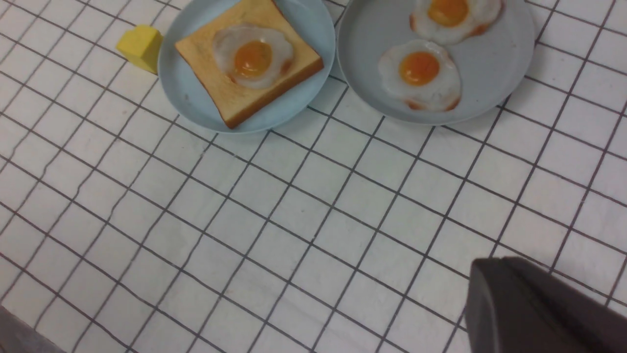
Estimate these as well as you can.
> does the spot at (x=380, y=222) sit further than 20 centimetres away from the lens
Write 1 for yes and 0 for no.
1
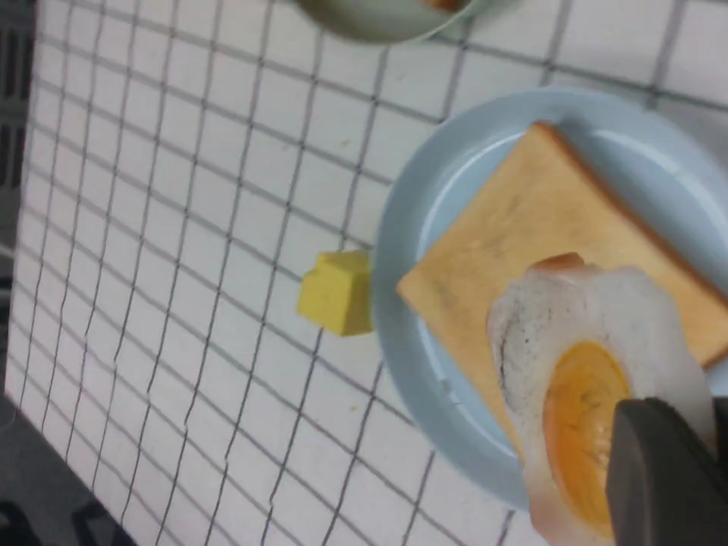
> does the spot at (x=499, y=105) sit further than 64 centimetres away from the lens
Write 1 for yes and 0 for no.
0
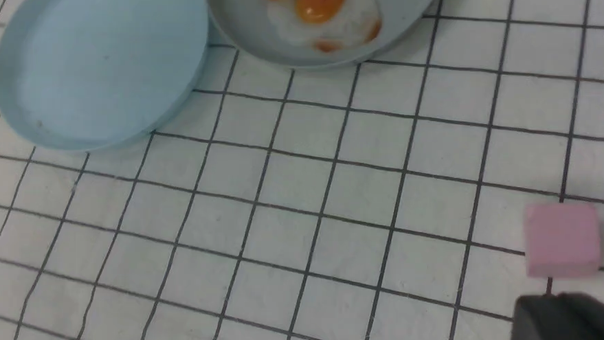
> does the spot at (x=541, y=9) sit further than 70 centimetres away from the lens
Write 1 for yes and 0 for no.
0
